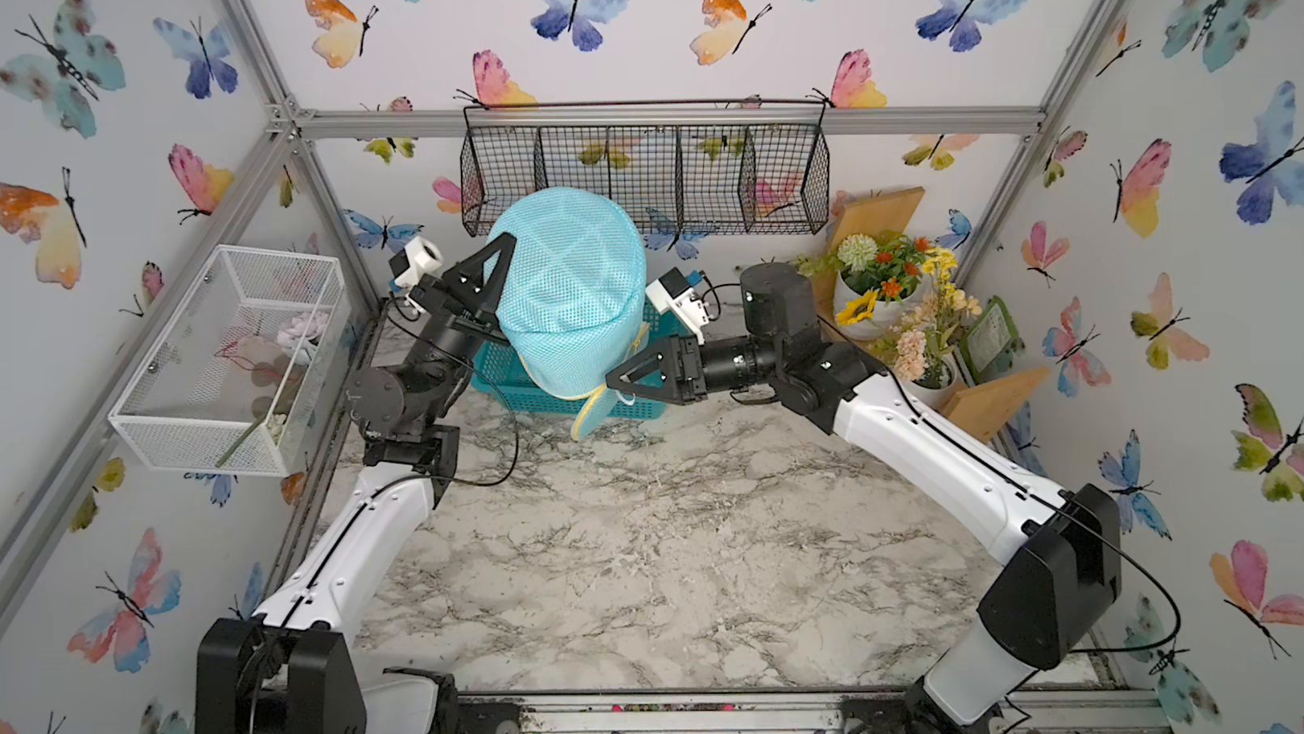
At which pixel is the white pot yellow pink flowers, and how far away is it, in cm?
(919, 343), 87.0 cm
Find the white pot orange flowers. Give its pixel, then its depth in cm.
(876, 277), 99.2 cm
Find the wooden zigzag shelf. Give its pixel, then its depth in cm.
(889, 214), 99.9 cm
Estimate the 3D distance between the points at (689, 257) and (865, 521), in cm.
56.6
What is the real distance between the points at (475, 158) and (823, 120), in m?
0.552
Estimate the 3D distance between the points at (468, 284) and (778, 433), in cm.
63.7
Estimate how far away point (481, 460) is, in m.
1.011
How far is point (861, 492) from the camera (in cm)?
97.0
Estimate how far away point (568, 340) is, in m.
0.572
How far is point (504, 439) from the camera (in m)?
1.033
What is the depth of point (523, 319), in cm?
58.4
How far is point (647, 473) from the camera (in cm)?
99.2
